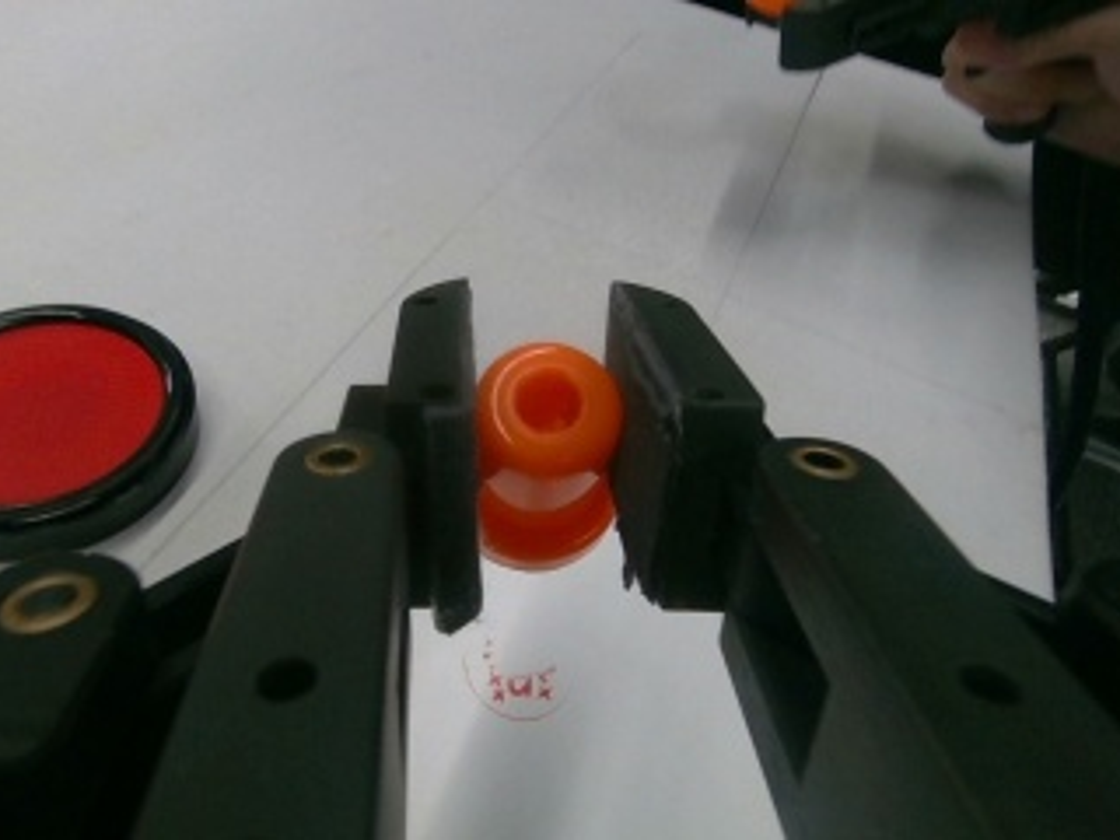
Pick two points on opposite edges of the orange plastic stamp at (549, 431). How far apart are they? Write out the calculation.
True size ~ 3.0 cm
Opposite edges: (549, 344), (549, 568)
Size in the image = 568 - 344 = 224 px
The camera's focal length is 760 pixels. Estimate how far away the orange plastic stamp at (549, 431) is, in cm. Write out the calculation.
Depth = focal length * true size / size in the image = 760 * 3.0 / 224 = 10.2 cm
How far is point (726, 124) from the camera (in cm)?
34.1
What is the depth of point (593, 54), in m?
0.369
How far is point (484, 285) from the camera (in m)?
0.245
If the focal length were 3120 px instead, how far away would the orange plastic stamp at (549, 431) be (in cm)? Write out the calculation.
Depth = focal length * true size / size in the image = 3120 * 3.0 / 224 = 41.8 cm
